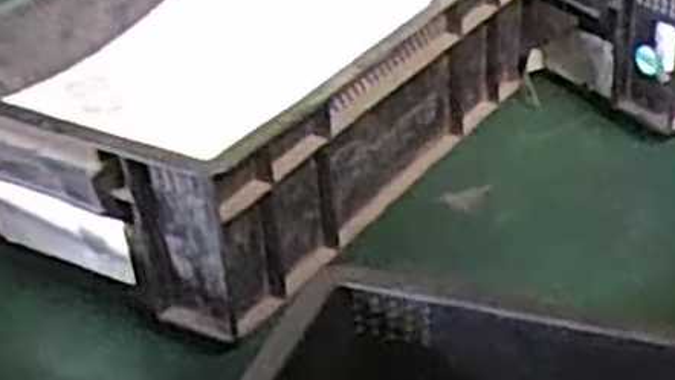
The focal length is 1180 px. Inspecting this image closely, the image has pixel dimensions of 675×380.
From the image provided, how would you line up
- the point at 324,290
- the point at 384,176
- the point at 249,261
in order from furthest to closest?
the point at 384,176 → the point at 249,261 → the point at 324,290

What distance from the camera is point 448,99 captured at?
772 millimetres

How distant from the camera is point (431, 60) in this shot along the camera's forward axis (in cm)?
72.8

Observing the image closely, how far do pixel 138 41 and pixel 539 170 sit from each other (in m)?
0.281

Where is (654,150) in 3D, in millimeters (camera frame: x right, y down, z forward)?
(218, -27, 794)

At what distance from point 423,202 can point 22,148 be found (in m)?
0.239

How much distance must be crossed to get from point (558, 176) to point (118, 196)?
0.296 m

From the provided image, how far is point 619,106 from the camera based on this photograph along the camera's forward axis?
82.6cm

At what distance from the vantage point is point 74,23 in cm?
76.0

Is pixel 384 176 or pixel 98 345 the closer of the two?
pixel 98 345

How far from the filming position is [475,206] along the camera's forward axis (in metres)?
0.742

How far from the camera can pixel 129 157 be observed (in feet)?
1.947

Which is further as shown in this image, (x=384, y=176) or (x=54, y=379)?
(x=384, y=176)

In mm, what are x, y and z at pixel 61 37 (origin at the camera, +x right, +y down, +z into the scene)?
(-166, -94, 749)

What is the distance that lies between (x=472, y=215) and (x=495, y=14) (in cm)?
14.2

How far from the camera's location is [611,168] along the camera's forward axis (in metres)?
0.776

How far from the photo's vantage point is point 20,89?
75.2cm

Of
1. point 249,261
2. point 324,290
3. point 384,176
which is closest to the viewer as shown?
point 324,290

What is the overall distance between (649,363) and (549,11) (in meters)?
0.431

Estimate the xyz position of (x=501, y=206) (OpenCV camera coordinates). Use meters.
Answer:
(0.104, 0.011, 0.743)

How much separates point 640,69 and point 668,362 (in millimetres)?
392

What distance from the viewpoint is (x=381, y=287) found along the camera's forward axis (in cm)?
49.6
